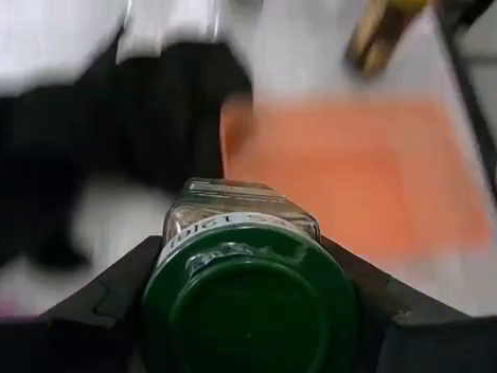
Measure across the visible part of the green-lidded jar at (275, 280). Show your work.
Physical size ≈ 3.8 cm
Endpoints: (151, 280), (348, 280)
Apparent size = 348 - 151 = 197 px
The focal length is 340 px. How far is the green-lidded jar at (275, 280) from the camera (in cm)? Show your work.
Distance from the camera = focal length * physical size / apparent size = 340 * 3.8 / 197 = 6.6 cm
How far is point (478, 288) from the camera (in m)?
0.29
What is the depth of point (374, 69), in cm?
34.9
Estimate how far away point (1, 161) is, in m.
0.28
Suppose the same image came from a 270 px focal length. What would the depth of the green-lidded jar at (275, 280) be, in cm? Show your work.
Distance from the camera = focal length * physical size / apparent size = 270 * 3.8 / 197 = 5.2 cm
